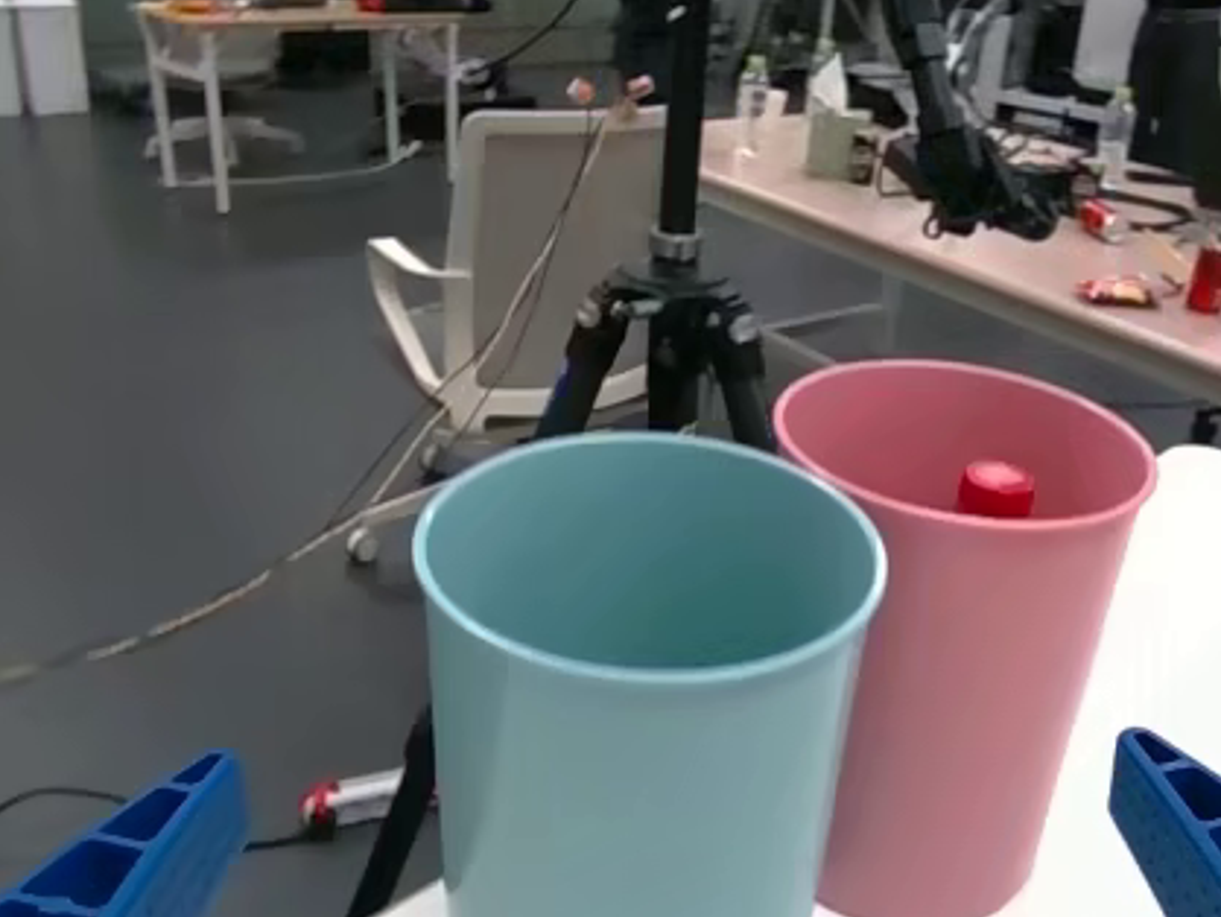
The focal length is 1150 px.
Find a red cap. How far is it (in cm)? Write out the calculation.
Location: (994, 486)
Edges: (956, 490), (1035, 490)
Size in pixels = 1035 − 956 = 79 px
Actual size ≈ 3.2 cm
Distance from the camera = focal length × actual size / size in pixels = 1150 × 3.2 / 79 = 46.6 cm
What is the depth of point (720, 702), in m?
0.339
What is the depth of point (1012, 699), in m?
0.468
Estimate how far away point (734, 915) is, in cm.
39.1
